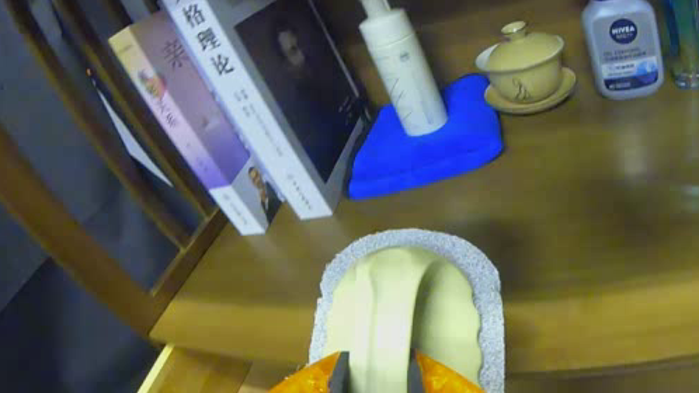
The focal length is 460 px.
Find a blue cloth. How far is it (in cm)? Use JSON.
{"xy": [399, 162], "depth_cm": 38.3}
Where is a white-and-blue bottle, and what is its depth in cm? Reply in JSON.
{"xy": [618, 14], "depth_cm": 31.3}
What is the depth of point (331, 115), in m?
0.418
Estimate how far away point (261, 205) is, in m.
0.410
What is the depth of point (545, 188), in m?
0.321
